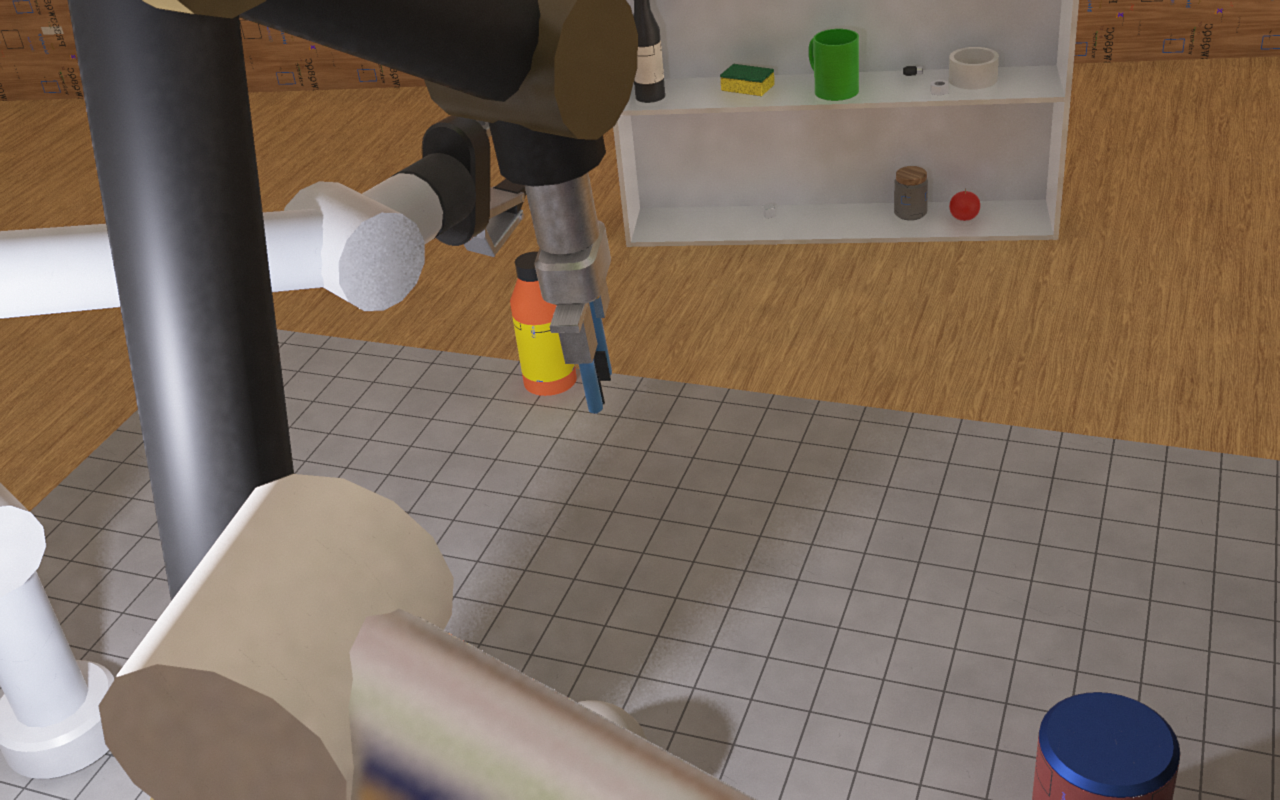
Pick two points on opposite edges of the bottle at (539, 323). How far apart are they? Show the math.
Physical size ~ 13.3 cm
Edges: (527, 252), (552, 394)
Size in the image = sqrt((552 - 527)**2 + (394 - 252)**2) = 144 px
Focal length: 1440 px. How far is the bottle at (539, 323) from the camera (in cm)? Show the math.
Depth = focal length * physical size / size in the image = 1440 * 13.3 / 144 = 133.0 cm
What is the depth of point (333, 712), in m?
0.465
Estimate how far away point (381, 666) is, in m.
0.479
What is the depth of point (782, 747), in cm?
94.1
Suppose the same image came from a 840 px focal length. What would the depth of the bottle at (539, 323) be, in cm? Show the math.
Depth = focal length * physical size / size in the image = 840 * 13.3 / 144 = 77.6 cm
